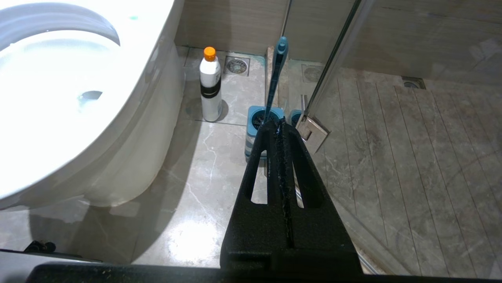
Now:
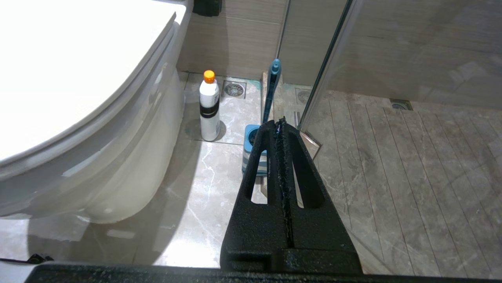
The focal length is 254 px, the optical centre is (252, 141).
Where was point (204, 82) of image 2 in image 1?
[204, 60]
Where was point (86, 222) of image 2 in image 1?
[87, 205]
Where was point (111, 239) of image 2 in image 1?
[112, 222]
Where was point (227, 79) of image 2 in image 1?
[230, 55]
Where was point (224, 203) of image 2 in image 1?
[226, 186]
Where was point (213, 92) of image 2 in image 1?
[214, 70]
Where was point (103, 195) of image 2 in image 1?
[100, 181]
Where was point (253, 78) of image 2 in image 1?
[257, 54]
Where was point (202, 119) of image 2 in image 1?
[203, 99]
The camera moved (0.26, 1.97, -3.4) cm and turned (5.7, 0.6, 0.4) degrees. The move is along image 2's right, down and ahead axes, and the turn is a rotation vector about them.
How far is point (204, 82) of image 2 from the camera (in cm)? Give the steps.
In image 1: (204, 60)
Lens distortion: small
With the camera's turn undone = (204, 60) rotated by (-5.7, -0.6, -0.4) degrees = (202, 87)
Disparity in y = 87 − 82 = 5 px, too small to triangulate
Depth by eye ≈ 74.3 cm
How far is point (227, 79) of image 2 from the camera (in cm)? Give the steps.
In image 1: (230, 55)
Lens distortion: small
With the camera's turn undone = (230, 55) rotated by (-5.7, -0.6, -0.4) degrees = (227, 82)
Disparity in y = 82 − 79 = 3 px, too small to triangulate
Depth by eye ≈ 109.3 cm
